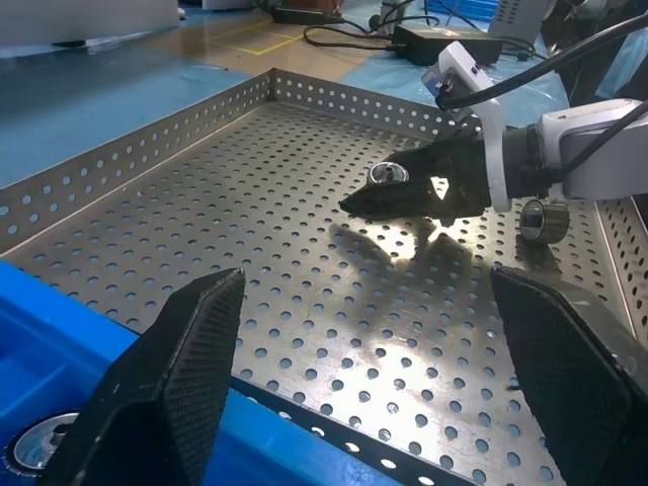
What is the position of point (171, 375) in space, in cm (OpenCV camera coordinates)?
(-2.4, 2.1, 6.3)

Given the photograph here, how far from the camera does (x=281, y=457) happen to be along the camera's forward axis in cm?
11.4

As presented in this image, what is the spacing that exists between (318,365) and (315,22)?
0.863 m

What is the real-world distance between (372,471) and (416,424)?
7.7cm

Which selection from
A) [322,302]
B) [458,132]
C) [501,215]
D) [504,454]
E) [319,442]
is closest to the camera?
[319,442]

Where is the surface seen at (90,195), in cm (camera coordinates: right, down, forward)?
(-17.5, -3.7, 29.5)

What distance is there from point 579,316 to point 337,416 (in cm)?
13.9

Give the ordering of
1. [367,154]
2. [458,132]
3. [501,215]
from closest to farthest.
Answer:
[458,132] < [501,215] < [367,154]

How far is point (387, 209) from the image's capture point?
0.997 feet

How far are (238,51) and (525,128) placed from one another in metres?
0.548

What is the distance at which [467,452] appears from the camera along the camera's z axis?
6.85 inches

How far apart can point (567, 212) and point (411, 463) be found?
228 millimetres

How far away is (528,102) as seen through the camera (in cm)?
59.0

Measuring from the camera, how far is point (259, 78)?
476mm

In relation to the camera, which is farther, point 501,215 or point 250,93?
point 250,93

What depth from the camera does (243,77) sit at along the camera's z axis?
55.8 cm

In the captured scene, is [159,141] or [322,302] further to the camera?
[159,141]

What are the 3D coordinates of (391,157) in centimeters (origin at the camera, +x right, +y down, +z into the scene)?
(5.4, -7.2, 32.5)

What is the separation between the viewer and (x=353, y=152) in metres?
0.414

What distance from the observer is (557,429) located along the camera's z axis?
0.073 meters

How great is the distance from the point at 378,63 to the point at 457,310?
1.877 feet

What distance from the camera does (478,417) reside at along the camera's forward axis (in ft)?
0.616

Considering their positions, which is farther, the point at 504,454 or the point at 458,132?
the point at 458,132
